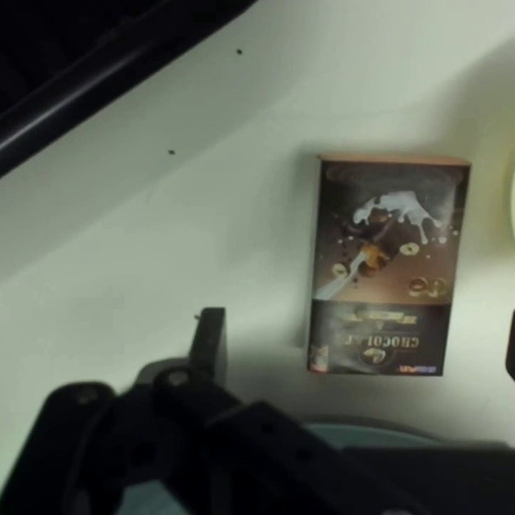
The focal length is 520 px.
### I'm curious how wide the box at 390,195 is. No need to be exact.
45 mm

